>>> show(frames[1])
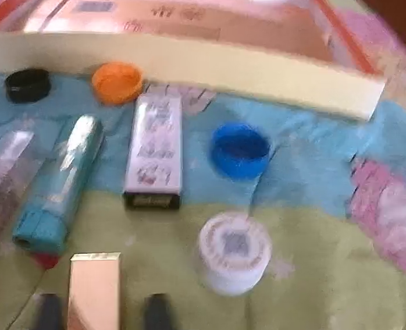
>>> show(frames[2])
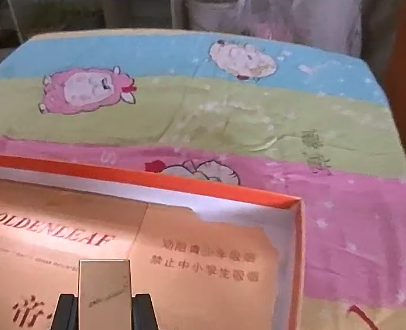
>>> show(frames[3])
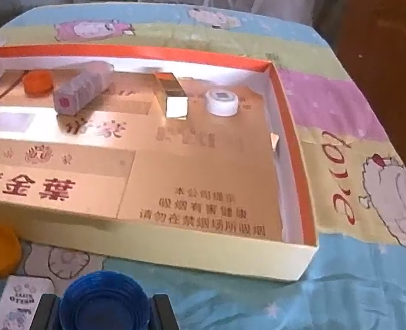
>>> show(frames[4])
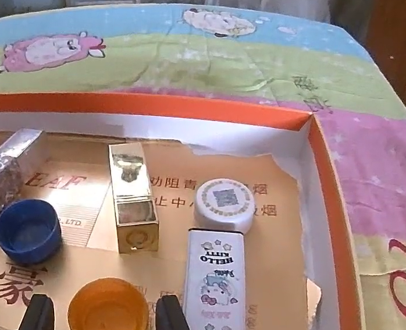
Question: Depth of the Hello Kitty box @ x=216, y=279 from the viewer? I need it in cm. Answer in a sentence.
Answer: It's about 13.6 cm away.

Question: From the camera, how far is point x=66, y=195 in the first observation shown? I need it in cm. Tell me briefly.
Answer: 14.4 cm from the camera.

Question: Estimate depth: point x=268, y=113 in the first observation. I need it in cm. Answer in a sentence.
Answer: I'd say 21.7 cm.

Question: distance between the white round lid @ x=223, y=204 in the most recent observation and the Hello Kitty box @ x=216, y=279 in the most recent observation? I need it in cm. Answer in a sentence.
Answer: I'd say 4.0 cm.

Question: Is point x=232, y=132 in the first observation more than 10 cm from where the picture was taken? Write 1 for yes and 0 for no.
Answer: 1

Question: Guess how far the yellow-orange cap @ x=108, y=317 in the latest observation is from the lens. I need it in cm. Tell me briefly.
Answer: Approximately 12.5 cm.

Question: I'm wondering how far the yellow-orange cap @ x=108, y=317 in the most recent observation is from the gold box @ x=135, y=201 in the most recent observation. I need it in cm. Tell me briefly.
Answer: Best guess: 5.2 cm.

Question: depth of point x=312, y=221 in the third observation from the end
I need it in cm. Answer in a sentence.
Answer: It's roughly 27.6 cm from the lens.

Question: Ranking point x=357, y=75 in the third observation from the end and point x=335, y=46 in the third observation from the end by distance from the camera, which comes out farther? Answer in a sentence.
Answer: Point x=335, y=46 in the third observation from the end, it's more distant.

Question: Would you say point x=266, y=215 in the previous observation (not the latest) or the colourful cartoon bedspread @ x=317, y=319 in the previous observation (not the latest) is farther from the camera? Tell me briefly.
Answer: Probably point x=266, y=215 in the previous observation (not the latest).

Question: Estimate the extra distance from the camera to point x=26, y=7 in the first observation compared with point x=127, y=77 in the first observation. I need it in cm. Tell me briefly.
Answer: Around 8.2 cm deeper.

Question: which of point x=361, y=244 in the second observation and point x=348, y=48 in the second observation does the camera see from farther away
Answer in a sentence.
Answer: It's point x=348, y=48 in the second observation.

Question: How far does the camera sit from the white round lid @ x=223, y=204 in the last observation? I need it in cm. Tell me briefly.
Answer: Maybe 16.6 cm.

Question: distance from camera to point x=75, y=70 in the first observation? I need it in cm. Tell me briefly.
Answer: Depth: 22.7 cm.

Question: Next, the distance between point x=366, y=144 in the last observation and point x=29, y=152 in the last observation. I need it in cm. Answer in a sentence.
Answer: It's about 22.9 cm.

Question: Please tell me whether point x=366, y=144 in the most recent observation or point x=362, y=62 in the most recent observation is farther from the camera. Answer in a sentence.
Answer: It's point x=362, y=62 in the most recent observation.

